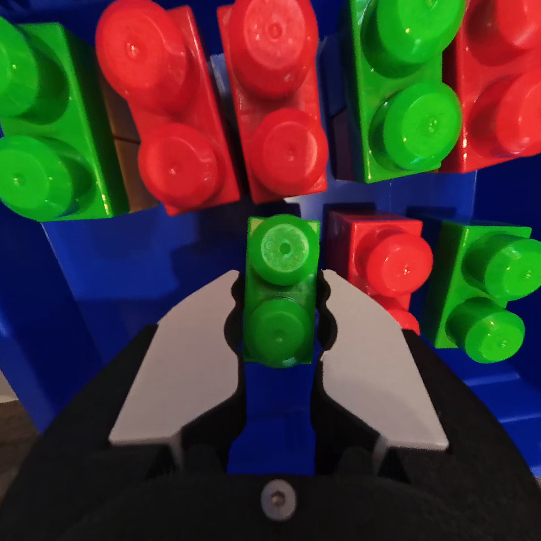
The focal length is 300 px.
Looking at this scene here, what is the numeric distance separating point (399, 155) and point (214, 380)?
9.5 cm

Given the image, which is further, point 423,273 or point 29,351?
point 29,351

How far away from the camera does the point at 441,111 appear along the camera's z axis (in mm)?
98

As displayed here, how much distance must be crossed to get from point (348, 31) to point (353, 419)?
0.429 feet

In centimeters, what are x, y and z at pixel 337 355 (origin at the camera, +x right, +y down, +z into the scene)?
(1.9, 2.4, 8.0)

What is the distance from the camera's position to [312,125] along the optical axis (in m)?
0.10

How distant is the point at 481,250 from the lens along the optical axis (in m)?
0.12

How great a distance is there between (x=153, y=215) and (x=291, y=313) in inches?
4.68

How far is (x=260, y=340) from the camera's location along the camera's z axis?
107 millimetres

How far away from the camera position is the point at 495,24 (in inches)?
3.84

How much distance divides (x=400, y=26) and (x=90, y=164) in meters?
0.12

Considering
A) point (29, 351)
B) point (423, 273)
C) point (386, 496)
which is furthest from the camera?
point (29, 351)

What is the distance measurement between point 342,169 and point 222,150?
0.220 ft

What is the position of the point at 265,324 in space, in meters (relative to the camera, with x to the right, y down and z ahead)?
(-0.001, 0.020, 0.106)

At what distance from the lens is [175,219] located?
0.603ft

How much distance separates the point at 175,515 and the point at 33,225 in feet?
0.63

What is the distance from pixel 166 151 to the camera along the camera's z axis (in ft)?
0.33

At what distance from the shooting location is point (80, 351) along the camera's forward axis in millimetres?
193

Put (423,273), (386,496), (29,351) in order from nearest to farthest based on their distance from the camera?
(386,496), (423,273), (29,351)

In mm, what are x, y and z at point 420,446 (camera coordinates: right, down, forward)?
(31, 37, 57)

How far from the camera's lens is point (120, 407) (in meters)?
0.07

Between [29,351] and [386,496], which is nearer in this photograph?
[386,496]
